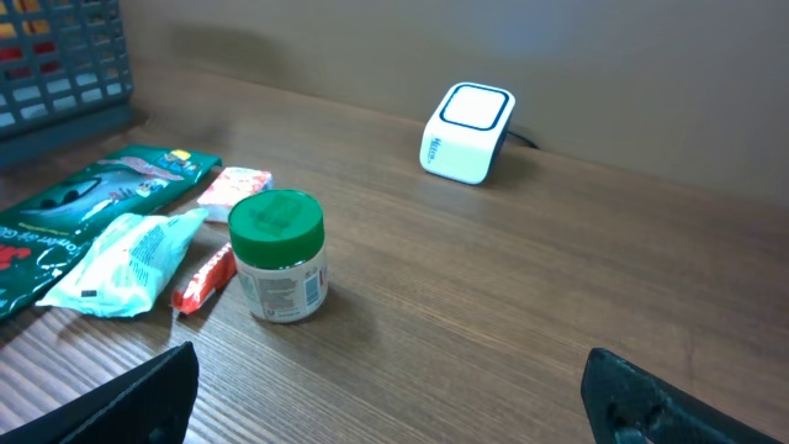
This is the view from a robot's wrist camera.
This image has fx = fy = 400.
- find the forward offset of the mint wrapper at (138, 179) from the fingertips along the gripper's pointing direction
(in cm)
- ~33.3cm.
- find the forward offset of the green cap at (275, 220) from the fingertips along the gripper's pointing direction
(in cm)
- ~17.7cm.
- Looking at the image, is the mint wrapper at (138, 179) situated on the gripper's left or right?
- Left.
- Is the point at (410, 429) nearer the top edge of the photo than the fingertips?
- No.
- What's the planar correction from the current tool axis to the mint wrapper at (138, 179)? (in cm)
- 27.4cm left / 6.6cm down.
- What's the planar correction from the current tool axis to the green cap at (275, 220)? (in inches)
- 3.1in left / 1.7in down.
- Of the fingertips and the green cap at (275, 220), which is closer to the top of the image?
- The green cap at (275, 220).
